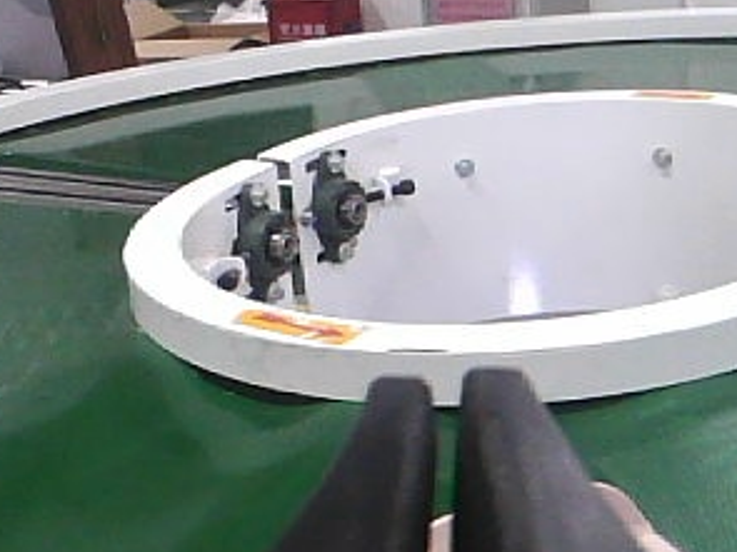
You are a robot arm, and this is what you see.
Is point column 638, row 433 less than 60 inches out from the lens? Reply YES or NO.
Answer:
YES
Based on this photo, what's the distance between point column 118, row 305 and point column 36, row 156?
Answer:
They're about 21.1 inches apart.
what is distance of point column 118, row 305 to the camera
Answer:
I'd say 34.7 inches.
